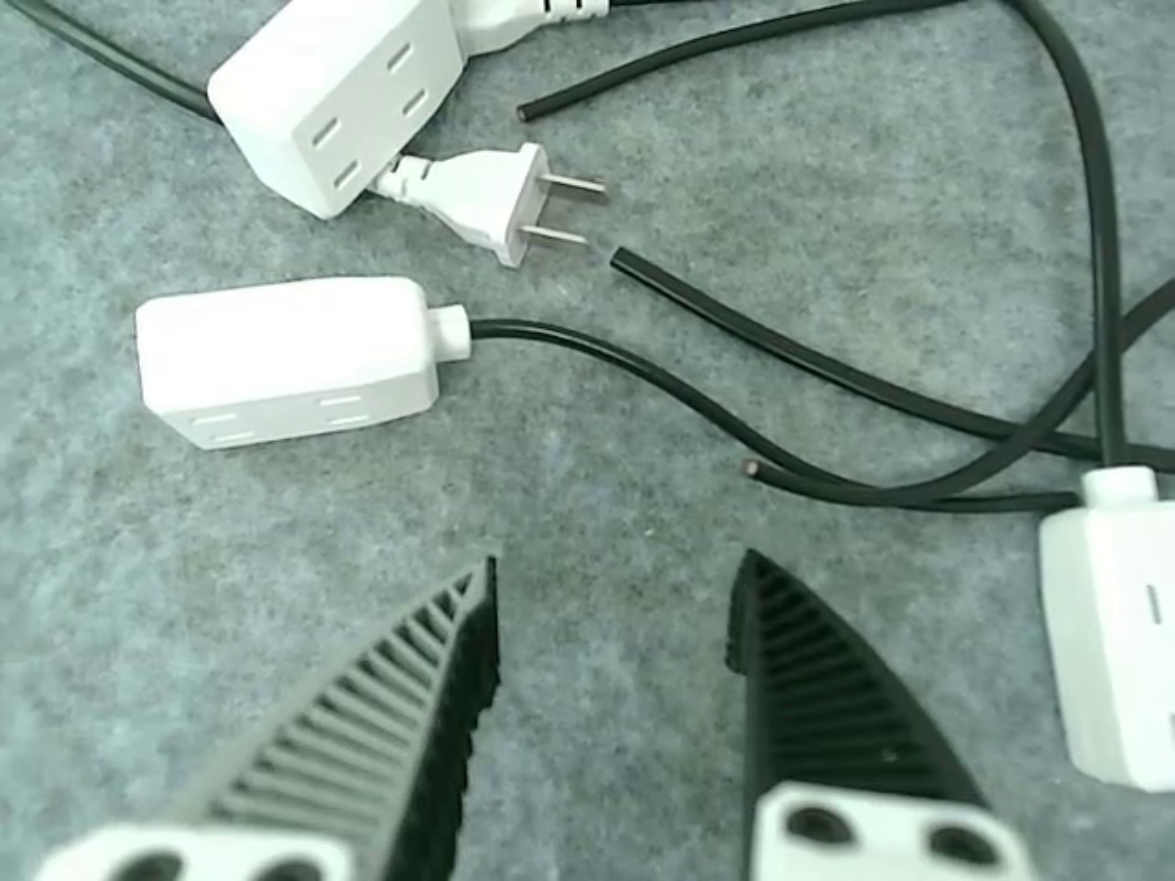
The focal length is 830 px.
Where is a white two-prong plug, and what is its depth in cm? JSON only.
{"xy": [487, 193], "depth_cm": 17.4}
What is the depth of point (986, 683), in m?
0.162
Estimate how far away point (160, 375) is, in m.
0.144
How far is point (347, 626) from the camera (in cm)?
16.1
